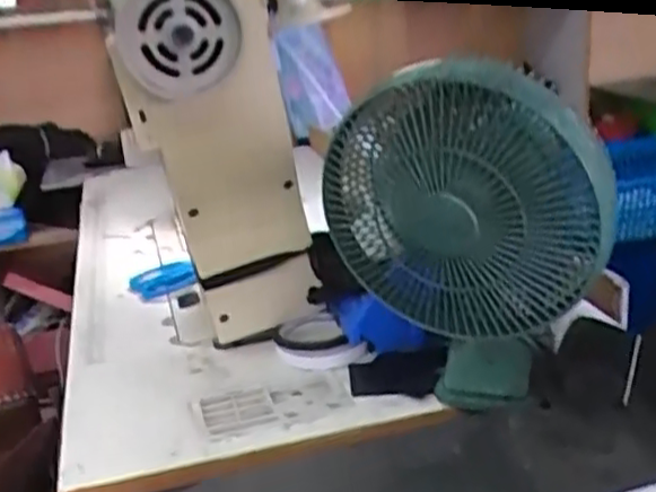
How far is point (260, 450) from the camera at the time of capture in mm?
679

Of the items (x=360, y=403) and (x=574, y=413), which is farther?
(x=360, y=403)

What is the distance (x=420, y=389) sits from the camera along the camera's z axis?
718 mm

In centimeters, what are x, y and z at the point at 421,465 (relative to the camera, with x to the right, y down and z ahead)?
(8.2, 19.3, 66.1)

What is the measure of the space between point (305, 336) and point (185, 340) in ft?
0.477

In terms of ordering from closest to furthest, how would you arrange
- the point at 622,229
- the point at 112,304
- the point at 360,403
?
the point at 360,403
the point at 112,304
the point at 622,229

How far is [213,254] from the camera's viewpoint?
0.783 metres

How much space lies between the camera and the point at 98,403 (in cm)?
82.0

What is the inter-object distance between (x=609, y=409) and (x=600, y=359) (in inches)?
1.90

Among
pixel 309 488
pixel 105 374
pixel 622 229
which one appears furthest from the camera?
pixel 622 229

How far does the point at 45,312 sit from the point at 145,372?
1.208 m

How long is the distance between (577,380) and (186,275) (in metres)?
0.540

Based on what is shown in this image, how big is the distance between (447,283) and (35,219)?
1600 mm

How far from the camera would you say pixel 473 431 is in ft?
2.206

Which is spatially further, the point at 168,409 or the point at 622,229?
the point at 622,229

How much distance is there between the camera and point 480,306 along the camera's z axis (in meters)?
0.603

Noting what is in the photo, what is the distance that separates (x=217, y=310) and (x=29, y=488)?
274 mm

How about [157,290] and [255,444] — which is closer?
[255,444]

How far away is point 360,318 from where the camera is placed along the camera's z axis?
0.748 metres

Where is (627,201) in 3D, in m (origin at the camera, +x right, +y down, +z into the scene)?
(0.609, -0.091, 1.542)

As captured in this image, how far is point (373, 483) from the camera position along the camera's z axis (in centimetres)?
64.6

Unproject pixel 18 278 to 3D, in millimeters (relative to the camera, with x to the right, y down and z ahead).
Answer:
(-809, 84, 1940)

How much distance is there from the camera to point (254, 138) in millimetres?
680
